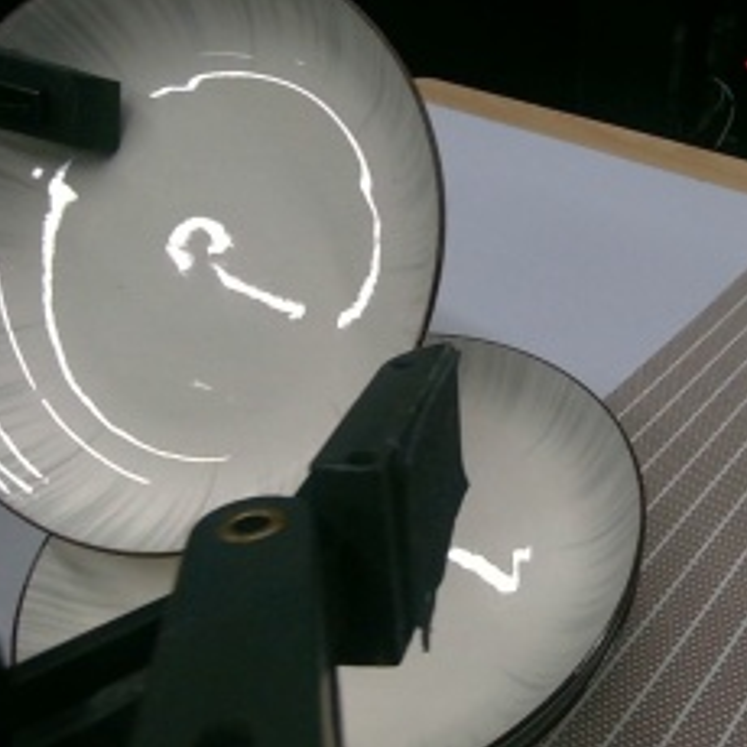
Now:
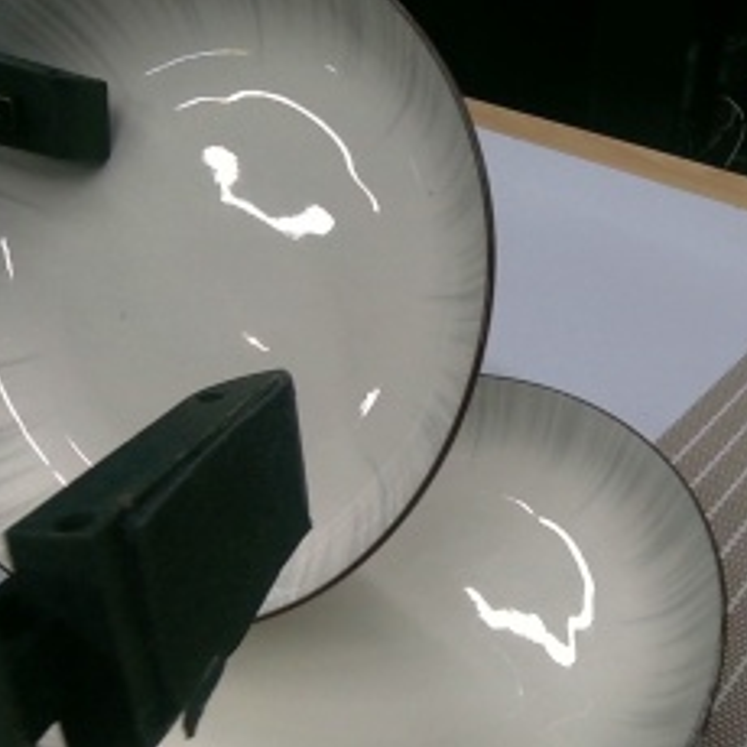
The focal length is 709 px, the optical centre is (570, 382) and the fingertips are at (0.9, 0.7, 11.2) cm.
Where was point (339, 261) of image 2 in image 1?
[318, 238]
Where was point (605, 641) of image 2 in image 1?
[544, 564]
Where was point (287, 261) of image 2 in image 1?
[273, 237]
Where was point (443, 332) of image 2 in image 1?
[403, 296]
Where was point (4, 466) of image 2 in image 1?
[15, 414]
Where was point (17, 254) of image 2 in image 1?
[31, 233]
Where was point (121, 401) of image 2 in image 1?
[120, 363]
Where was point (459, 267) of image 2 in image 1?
[416, 242]
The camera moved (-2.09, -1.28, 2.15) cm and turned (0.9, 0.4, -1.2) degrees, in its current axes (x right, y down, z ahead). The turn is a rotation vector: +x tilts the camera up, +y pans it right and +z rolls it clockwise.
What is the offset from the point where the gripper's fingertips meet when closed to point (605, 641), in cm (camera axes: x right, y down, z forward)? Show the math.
Same point in image 1: (544, 564)
Lens distortion: small
With the camera's turn undone = (544, 564) rotated by (-0.9, -0.4, 1.2) degrees = (535, 575)
Disparity in x = 535 - 605 = -70 px
Pixels from centre = 535 - 570 = -35 px
Depth = (focal length * move right - pixels from centre * move ahead) / disparity = (709 * (-2.09) - (-35) * 2.15) / (-70) = (-1481.81 - (-75.25)) / (-70) = -1406.56 / (-70) = 20.1 cm
Right of the camera = (x - centre x) * depth / focal length = (605 - 570) * 20.1 / 709 = 1.0 cm
Down from the camera = (y - centre y) * depth / focal length = (641 - 382) * 20.1 / 709 = 7.3 cm
From the fingertips = (right, down, depth) - fingertips = (1.0, 7.3, 20.1) - (0.9, 0.7, 11.2) = (0.1, 6.6, 8.9) cm
Between the fingers? no
